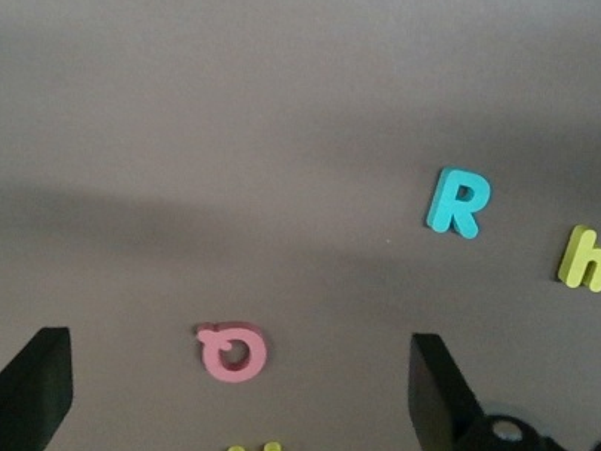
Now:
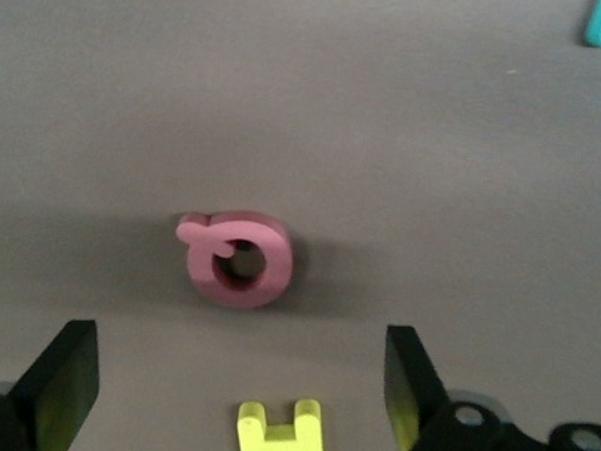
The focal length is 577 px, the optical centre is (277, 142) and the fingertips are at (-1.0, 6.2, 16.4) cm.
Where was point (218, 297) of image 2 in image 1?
[219, 375]
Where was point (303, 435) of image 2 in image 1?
out of view
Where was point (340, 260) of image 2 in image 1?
[296, 353]
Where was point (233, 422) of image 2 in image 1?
out of view
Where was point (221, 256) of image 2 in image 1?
[223, 349]
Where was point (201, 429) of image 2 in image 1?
out of view
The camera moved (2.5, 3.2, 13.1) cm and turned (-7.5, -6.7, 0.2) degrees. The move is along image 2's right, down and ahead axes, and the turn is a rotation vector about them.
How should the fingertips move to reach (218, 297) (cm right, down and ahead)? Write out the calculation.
In image 1: (219, 375)
Lens distortion: small
Without the rotation = (219, 375) rotated by (7.5, 6.7, -0.2) degrees = (288, 290)
Parallax in x = 288 - 218 = 70 px
Pixels from centre = 288 - 277 = 11 px
Depth = (focal length * move right - pixels from centre * move ahead) / parallax = (577 * 2.5 - 11 * 13.1) / 70 = (1442.5 - 144.1) / 70 = 1298.4 / 70 = 18.5 cm
Right of the camera = (x - centre x) * depth / focal length = (218 - 277) * 18.5 / 577 = -1.9 cm
Down from the camera = (y - centre y) * depth / focal length = (297 - 142) * 18.5 / 577 = 5.0 cm
From the fingertips = (right, down, depth) - fingertips = (-1.9, 5.0, 18.5) - (-1.0, 6.2, 16.4) = (-0.9, -1.2, 2.1) cm
If I closed now, would that point be between the fingertips? no
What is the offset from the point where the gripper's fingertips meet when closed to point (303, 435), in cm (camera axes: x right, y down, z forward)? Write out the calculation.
In image 1: out of view, so can't triangulate
Depth ~ 20.2 cm
Right of the camera = (x - centre x) * depth / focal length = (303 - 277) * 20.2 / 577 = 0.9 cm
Down from the camera = (y - centre y) * depth / focal length = (435 - 142) * 20.2 / 577 = 10.3 cm
From the fingertips = (right, down, depth) - fingertips = (0.9, 10.3, 20.2) - (-1.0, 6.2, 16.4) = (1.9, 4.1, 3.8) cm
If I closed now, would that point be between the fingertips? no
